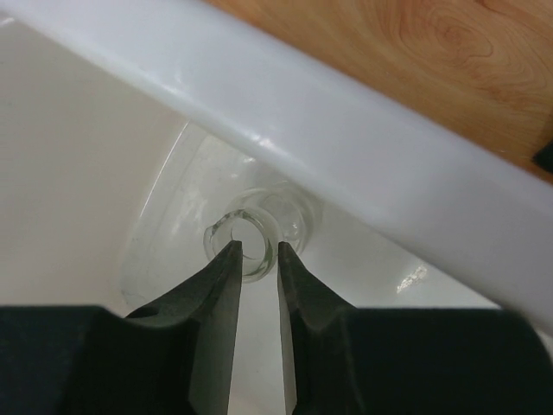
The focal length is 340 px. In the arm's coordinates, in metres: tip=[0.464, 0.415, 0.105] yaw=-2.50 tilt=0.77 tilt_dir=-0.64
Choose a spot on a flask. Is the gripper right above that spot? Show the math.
Flask: at (287, 217)
Spot straight below the gripper: (265, 244)
Error right in the picture ≈ -0.001 m
Error up in the picture ≈ 0.005 m
Picture right, in the arm's axes = (cos(yaw), sin(yaw)) = (cos(-2.50), sin(-2.50)) = (-0.801, -0.598)
Picture up, in the arm's axes = (-sin(yaw), cos(yaw)) = (0.598, -0.801)
Move = error right * picture right + error up * picture up = -0.001 * (-0.801, -0.598) + 0.005 * (0.598, -0.801) = (0.004, -0.003) m
Target = tip + move = (0.464, 0.415) + (0.004, -0.003) = (0.468, 0.412) m
Length of the move = sqrt(0.004^2 + (-0.003)^2) = 0.005 m
Lined up (within 0.02 m)? 0.005 < 0.02, so yes
